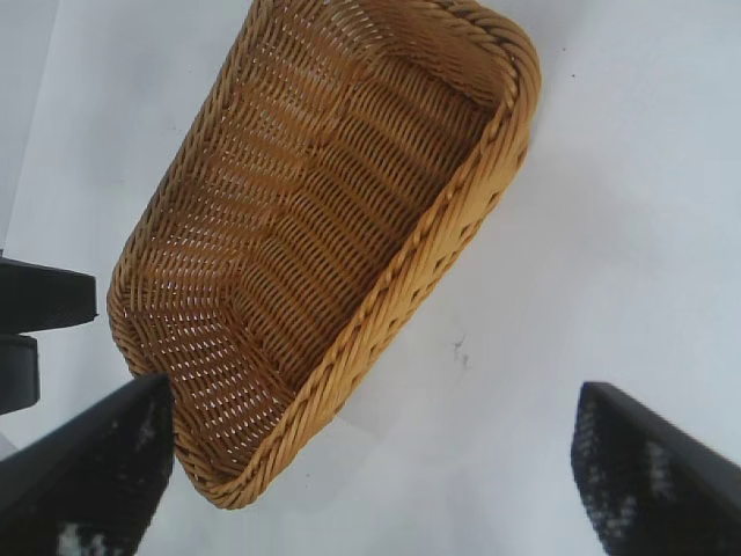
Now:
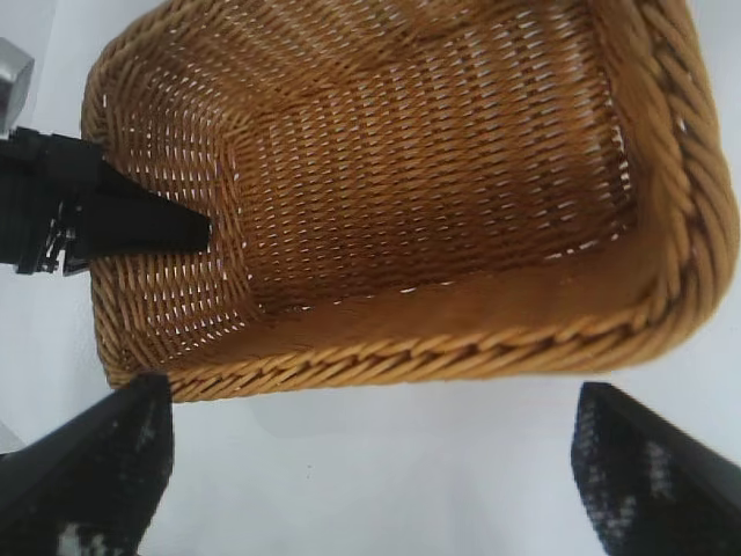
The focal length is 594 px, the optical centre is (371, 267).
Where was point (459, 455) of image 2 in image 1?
[458, 466]
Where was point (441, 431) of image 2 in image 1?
[441, 442]
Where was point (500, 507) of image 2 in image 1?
[500, 519]
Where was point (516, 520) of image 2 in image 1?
[516, 532]
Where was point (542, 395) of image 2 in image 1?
[541, 406]
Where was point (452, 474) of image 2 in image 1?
[451, 485]
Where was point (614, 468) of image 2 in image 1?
on the gripper
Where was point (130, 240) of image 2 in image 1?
moved
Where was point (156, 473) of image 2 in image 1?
on the gripper
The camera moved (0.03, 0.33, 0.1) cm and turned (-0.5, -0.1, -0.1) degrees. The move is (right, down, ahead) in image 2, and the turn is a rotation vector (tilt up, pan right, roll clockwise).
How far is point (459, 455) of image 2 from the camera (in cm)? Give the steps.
Same point in image 1: (458, 466)
Lens distortion: small
With the camera's turn undone = (458, 466) rotated by (0.5, 0.1, 0.1) degrees = (458, 460)
Parallax in y = 460 − 455 = 5 px, too small to triangulate
Estimated depth ≈ 32.5 cm
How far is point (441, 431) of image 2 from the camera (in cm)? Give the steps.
Same point in image 1: (441, 442)
Lens distortion: small
With the camera's turn undone = (441, 442) rotated by (0.5, 0.1, 0.1) degrees = (442, 437)
Parallax in y = 437 − 431 = 6 px, too small to triangulate
Estimated depth ≈ 33.2 cm
